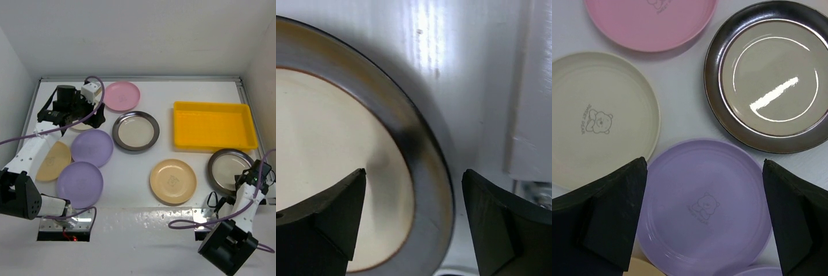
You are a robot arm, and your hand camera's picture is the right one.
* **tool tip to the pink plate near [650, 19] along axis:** 279 millimetres
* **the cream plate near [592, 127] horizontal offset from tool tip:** 176 millimetres to the left
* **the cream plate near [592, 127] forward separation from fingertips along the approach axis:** 145 millimetres
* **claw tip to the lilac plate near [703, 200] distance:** 199 millimetres
